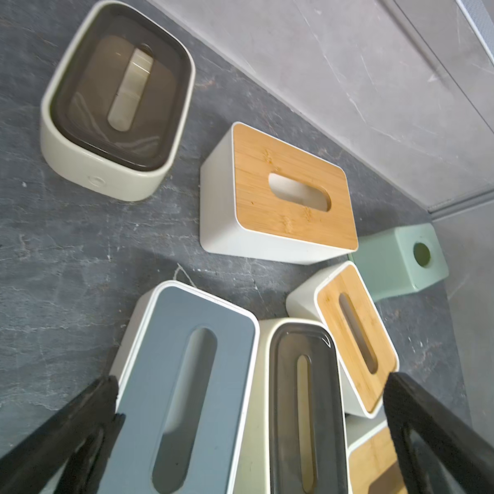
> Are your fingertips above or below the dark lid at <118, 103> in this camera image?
below
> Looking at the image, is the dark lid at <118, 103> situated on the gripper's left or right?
left
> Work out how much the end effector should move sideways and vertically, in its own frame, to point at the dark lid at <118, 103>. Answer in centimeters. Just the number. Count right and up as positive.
-13.7, 7.4
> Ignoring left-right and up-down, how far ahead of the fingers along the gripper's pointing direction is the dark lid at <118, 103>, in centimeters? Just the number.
24.3
